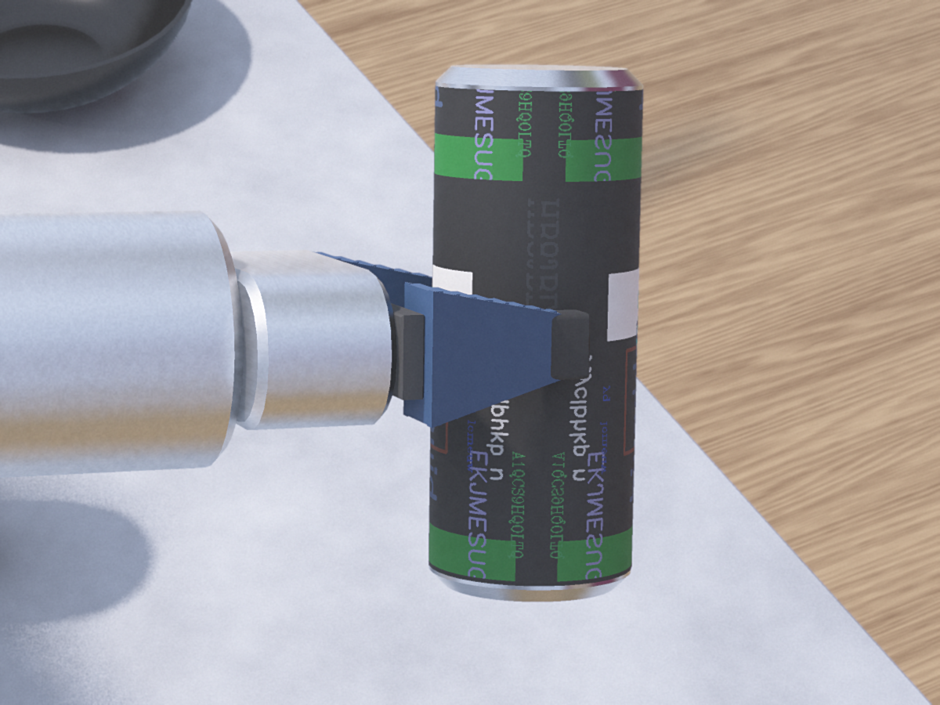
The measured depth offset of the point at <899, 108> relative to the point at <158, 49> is 1.45 m.
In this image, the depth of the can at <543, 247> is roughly 0.66 m.
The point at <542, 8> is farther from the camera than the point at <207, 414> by 2.21 m.
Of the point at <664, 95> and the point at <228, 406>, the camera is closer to the point at <228, 406>.
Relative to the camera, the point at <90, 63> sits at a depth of 1.32 m.
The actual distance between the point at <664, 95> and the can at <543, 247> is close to 2.09 m.
